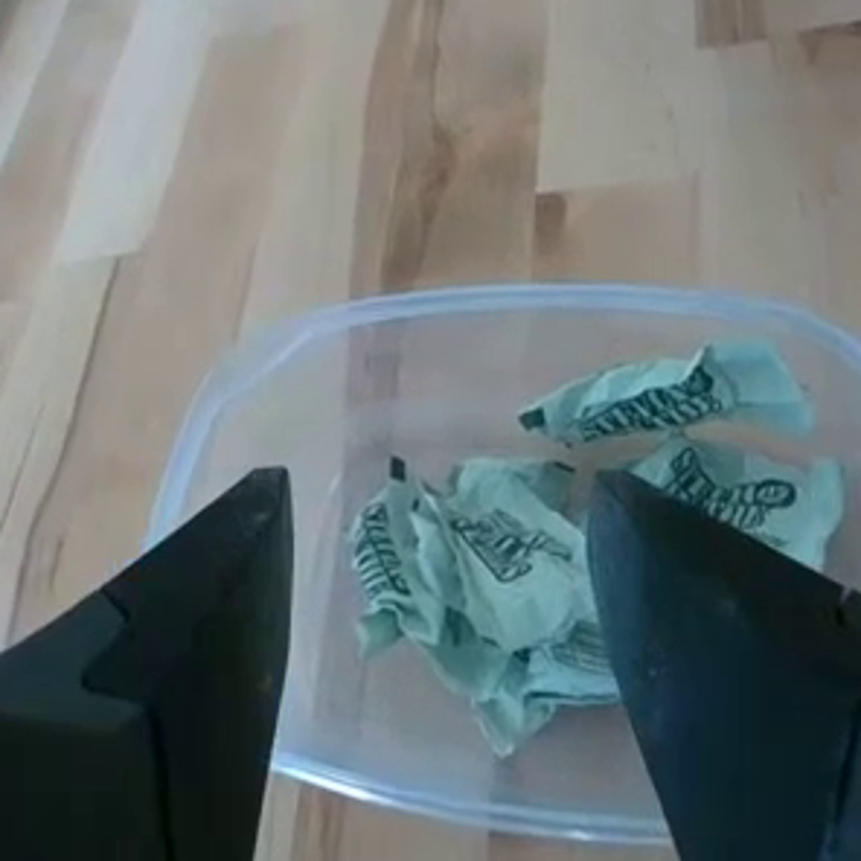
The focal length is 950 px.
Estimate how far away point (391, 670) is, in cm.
21.2
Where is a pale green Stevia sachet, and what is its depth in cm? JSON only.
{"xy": [734, 382], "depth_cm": 18.1}
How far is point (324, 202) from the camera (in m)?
0.292
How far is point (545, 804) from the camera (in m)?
0.186
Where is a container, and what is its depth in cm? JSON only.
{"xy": [402, 376], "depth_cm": 24.9}
